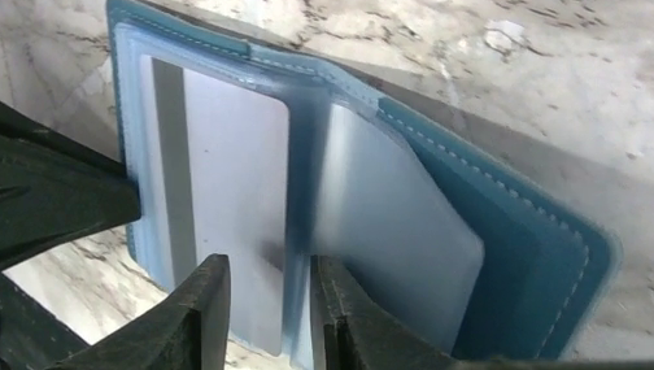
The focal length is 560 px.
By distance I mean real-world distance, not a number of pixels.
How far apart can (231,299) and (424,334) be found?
0.209 ft

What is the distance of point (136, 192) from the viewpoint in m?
0.182

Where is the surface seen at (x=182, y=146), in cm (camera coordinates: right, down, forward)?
(-4.3, -1.1, 16.4)

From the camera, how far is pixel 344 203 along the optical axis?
13.9 centimetres

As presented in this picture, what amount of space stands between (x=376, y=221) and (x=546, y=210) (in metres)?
0.038

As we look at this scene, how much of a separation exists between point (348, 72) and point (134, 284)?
14.8cm

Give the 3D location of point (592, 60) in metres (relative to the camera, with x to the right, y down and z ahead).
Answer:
(0.050, -0.023, 0.109)

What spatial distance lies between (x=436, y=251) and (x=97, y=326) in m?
0.205

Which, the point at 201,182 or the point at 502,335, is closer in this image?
the point at 502,335

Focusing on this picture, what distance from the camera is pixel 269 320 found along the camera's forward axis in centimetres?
16.6

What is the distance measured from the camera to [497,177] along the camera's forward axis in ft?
0.398

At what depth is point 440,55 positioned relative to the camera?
0.124 m

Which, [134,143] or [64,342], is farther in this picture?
[64,342]

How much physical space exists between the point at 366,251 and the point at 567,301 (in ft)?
0.151

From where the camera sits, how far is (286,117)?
0.137 metres

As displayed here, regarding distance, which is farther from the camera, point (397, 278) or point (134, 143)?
point (134, 143)

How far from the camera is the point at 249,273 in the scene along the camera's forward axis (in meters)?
0.163

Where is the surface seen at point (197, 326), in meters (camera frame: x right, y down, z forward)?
(-0.024, 0.026, 0.103)

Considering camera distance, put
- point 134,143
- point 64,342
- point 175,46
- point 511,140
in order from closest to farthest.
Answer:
1. point 511,140
2. point 175,46
3. point 134,143
4. point 64,342

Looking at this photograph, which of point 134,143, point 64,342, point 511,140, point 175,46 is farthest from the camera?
point 64,342

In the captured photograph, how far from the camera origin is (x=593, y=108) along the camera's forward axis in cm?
11.2

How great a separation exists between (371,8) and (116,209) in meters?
0.106

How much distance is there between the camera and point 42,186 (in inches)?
6.56
